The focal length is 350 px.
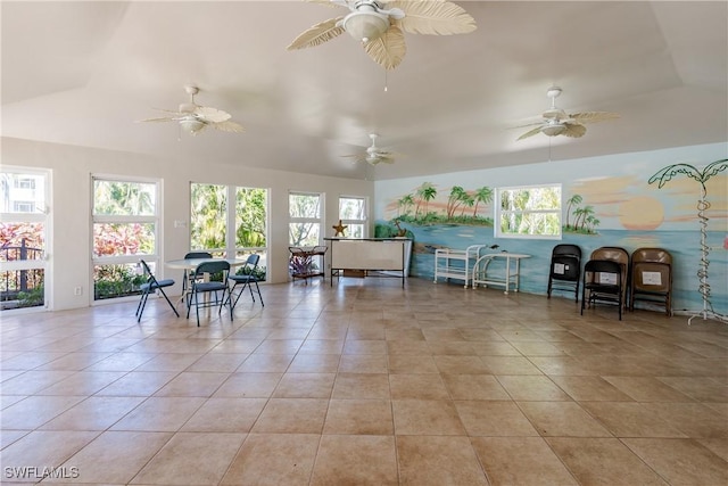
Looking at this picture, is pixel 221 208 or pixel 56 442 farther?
pixel 221 208

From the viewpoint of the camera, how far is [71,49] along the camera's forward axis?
322 cm

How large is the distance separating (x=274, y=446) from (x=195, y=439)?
499 mm

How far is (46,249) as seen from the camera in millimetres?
5039

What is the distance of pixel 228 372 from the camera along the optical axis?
10.1ft

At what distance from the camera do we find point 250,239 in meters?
7.34

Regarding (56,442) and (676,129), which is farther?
(676,129)

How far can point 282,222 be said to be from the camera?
7750 mm

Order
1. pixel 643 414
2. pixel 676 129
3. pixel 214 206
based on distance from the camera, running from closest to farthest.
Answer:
pixel 643 414 < pixel 676 129 < pixel 214 206

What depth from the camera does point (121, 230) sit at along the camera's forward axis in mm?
5746

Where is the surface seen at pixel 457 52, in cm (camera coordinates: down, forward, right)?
(-182, 334, 90)

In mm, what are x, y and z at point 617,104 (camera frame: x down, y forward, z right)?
(-1788, 4496, 3262)

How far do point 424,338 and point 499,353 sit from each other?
0.83m

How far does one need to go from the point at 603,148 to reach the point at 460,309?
3537 millimetres

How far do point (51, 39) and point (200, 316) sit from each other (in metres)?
3.39

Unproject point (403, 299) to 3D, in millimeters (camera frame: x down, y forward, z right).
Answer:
(1004, 6160, 693)

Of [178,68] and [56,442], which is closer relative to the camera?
[56,442]

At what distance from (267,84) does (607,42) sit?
11.1 ft

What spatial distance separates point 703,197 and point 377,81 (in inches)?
197

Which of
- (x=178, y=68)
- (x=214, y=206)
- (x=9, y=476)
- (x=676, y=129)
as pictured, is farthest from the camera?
(x=214, y=206)

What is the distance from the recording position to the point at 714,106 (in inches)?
168

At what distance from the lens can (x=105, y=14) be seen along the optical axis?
9.20ft

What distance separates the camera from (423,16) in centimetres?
208
